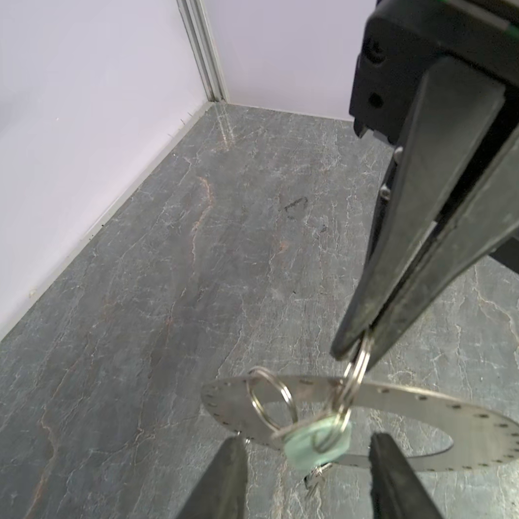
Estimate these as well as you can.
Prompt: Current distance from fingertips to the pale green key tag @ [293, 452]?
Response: 0.4 in from the fingertips.

